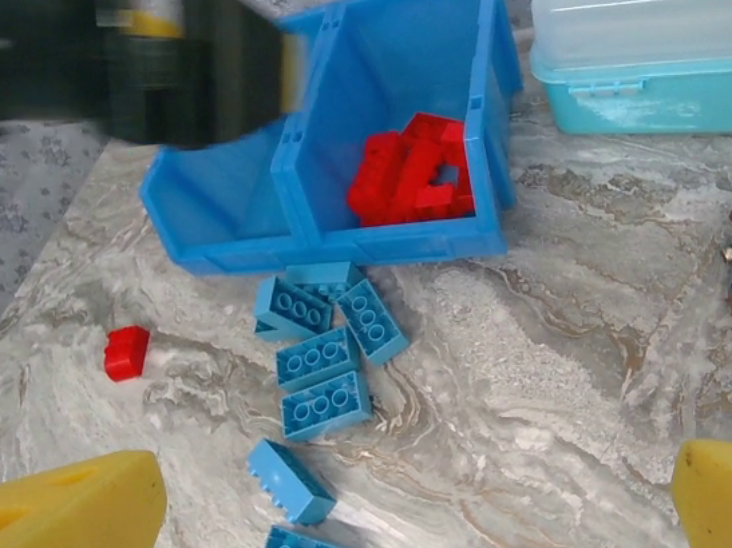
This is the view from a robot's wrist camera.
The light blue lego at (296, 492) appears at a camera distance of 35 cm.
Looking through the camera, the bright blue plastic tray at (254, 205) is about 55 cm away.
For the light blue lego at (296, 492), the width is 3 cm.
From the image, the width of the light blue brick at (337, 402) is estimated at 3 cm.
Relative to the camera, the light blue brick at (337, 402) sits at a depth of 38 cm.
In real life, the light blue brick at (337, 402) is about 7 cm long.
